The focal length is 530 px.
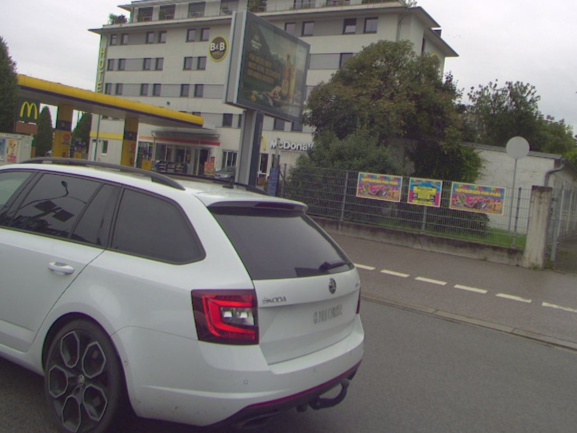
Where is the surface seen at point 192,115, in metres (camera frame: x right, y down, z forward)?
(-9.69, -9.94, 53.25)

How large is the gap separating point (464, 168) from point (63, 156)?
1385 inches

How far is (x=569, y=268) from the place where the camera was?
11.8 meters

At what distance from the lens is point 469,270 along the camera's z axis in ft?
35.2

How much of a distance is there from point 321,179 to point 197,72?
4209cm

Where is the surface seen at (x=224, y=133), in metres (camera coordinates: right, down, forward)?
(-6.20, -7.76, 50.90)

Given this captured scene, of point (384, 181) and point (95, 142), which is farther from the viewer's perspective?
point (95, 142)

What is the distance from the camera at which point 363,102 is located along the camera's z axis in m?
15.9

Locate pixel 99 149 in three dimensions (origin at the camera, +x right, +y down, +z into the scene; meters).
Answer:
(-21.91, -7.55, 61.22)

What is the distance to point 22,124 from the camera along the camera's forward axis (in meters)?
24.7

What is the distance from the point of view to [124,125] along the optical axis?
58846 mm

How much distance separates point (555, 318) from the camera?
784cm

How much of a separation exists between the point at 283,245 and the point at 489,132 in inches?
1468

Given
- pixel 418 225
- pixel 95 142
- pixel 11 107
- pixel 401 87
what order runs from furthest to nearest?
pixel 95 142, pixel 11 107, pixel 401 87, pixel 418 225

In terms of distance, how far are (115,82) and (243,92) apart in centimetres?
4832

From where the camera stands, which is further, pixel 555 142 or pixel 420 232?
pixel 555 142

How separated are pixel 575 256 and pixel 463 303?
7.86m

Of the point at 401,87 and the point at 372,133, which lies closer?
the point at 372,133

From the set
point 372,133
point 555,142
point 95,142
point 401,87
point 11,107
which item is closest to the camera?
point 372,133

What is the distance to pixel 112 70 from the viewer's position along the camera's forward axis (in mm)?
60057

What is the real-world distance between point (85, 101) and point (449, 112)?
29781 millimetres

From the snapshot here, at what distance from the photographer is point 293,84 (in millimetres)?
18449

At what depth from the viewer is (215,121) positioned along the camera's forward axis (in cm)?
5162
